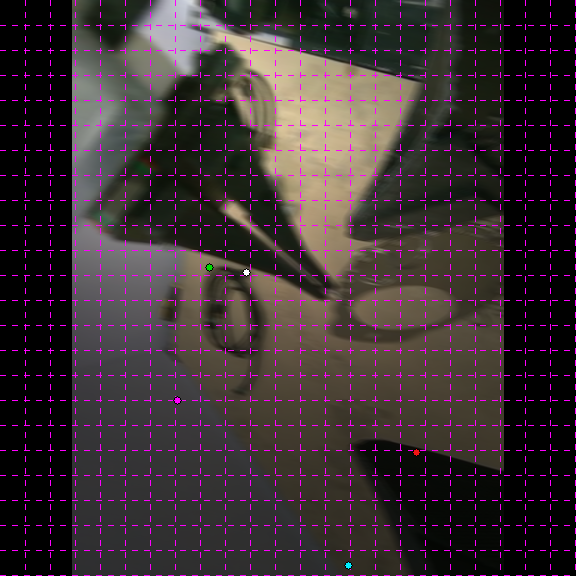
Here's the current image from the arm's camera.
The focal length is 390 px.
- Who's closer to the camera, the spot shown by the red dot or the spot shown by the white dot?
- The spot shown by the red dot
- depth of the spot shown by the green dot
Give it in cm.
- 79.4 centimetres
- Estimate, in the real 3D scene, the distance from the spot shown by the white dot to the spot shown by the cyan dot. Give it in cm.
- 52.1 centimetres
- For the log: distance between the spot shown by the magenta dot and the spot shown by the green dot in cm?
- 34.5 centimetres
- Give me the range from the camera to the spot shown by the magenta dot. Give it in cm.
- 90.8 centimetres
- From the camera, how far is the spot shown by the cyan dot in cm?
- 60.0 centimetres
